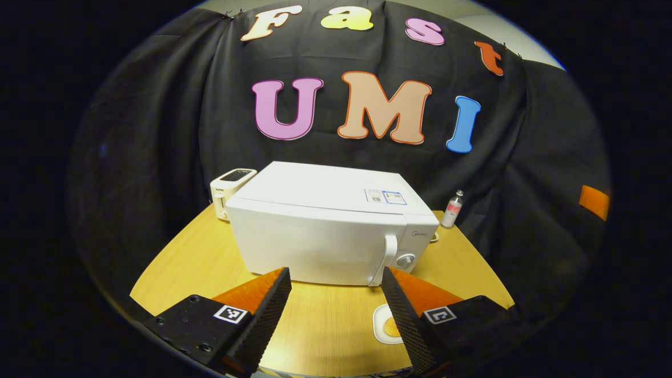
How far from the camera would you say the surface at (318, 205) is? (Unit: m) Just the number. 0.302
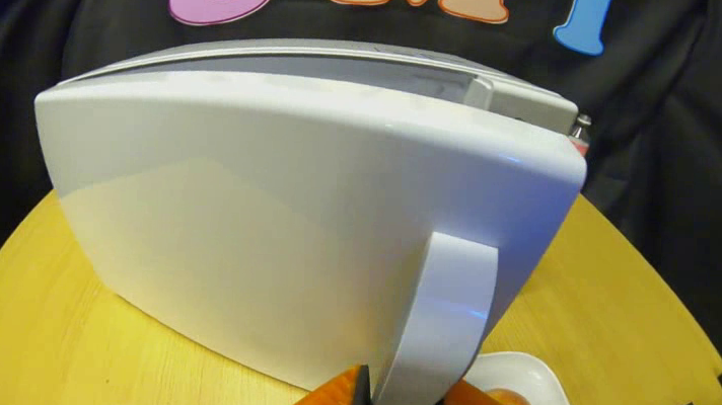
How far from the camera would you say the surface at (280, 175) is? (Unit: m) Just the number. 0.113
